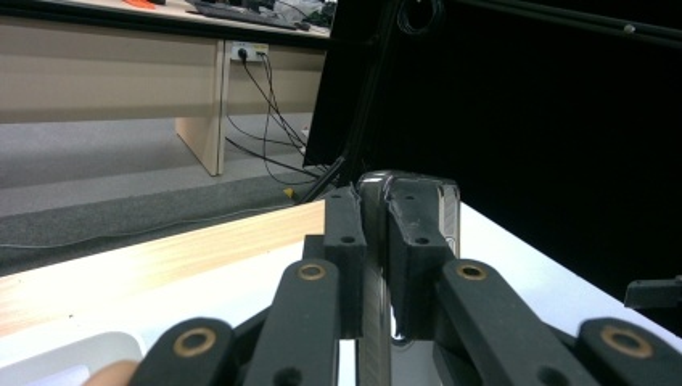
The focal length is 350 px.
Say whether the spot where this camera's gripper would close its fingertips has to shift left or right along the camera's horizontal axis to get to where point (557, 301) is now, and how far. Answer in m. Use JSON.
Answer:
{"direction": "right", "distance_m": 0.286}

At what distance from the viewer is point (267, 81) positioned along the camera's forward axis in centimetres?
165.2

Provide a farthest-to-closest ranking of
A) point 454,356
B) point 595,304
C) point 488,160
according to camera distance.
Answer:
point 488,160
point 595,304
point 454,356

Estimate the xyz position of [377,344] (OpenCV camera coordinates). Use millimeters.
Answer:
(10, 40, 93)

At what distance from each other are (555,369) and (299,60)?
6.003ft

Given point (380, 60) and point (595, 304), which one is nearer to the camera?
point (595, 304)

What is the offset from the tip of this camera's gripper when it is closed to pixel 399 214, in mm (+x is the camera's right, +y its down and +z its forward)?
(6, -2, -21)

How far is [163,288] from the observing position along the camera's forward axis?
352 mm

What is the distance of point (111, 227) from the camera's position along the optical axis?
1365 mm

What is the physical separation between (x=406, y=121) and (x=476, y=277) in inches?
55.54

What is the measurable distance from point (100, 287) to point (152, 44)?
1294 mm

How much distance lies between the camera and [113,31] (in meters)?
1.263

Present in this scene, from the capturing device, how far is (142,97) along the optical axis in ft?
4.741

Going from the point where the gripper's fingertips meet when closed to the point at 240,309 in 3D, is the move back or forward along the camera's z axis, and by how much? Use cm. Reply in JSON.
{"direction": "forward", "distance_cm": 23.9}

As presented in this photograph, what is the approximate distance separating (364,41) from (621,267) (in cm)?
115.3

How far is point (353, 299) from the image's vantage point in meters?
0.082

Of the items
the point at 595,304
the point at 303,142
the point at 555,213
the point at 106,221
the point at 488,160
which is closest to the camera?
the point at 595,304

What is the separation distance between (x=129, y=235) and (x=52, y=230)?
261 mm

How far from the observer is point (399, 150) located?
1477 mm

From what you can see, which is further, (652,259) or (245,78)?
(245,78)

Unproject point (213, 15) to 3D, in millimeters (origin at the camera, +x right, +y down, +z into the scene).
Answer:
(-549, -769, 1494)

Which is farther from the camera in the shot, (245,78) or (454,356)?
(245,78)

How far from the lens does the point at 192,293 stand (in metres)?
0.356

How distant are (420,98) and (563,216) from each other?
64.5 cm

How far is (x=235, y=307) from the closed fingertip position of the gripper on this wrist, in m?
0.287

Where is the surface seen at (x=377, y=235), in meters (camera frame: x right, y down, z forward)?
(0.011, 0.013, 0.105)

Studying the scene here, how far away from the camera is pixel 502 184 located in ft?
3.833
